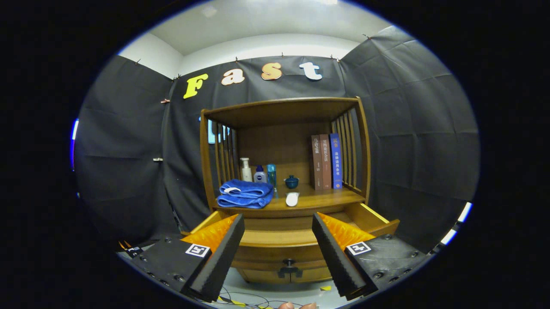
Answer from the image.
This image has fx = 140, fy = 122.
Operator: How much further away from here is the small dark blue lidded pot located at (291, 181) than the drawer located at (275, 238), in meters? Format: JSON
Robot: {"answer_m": 0.251}
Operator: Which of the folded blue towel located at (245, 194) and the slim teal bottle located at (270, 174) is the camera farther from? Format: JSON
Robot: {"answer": "slim teal bottle"}
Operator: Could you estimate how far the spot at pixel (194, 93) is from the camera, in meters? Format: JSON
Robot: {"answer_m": 1.092}
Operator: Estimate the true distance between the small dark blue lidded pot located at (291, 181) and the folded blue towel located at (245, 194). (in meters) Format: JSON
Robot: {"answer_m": 0.249}
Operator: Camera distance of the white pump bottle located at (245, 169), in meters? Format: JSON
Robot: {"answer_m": 0.641}
